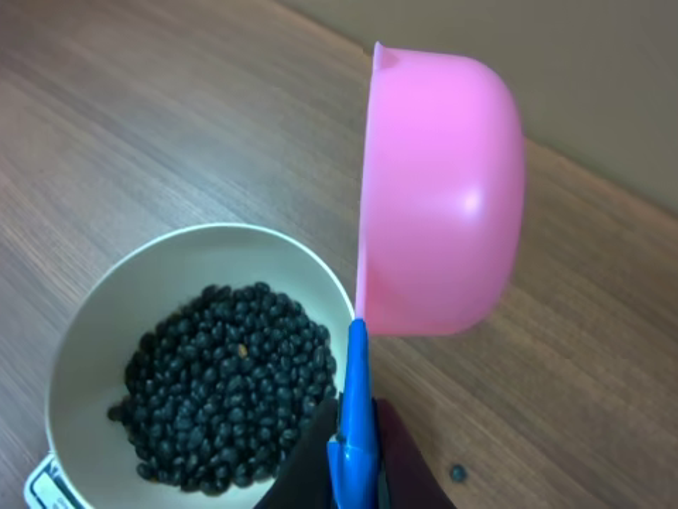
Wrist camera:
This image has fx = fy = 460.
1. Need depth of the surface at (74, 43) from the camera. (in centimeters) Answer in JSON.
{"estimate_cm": 53.1}
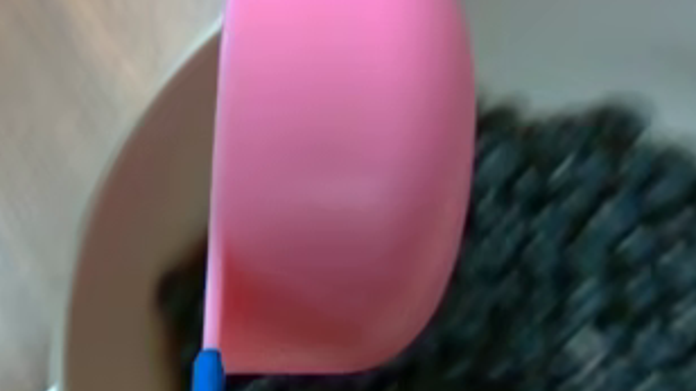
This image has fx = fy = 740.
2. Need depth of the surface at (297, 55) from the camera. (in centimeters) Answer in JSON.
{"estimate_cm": 10.4}
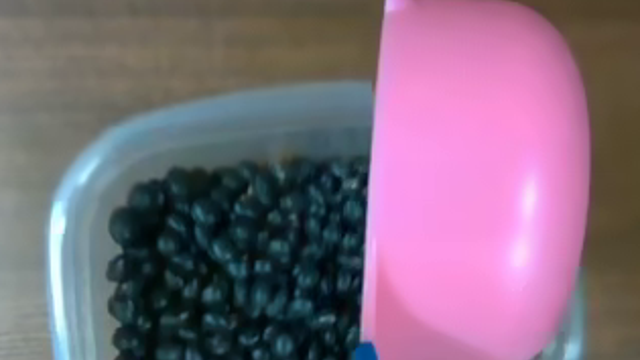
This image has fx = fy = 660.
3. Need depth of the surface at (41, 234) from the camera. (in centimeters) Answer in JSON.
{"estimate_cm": 26.9}
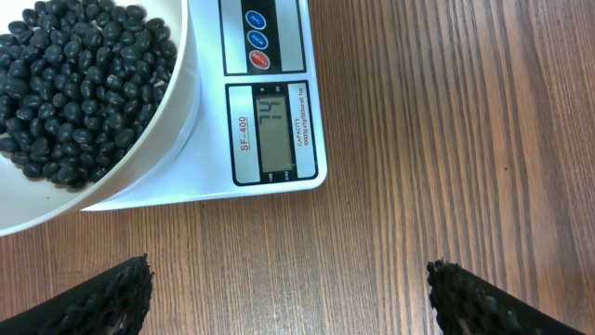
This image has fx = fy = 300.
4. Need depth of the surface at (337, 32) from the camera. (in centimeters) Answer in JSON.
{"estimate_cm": 23.0}
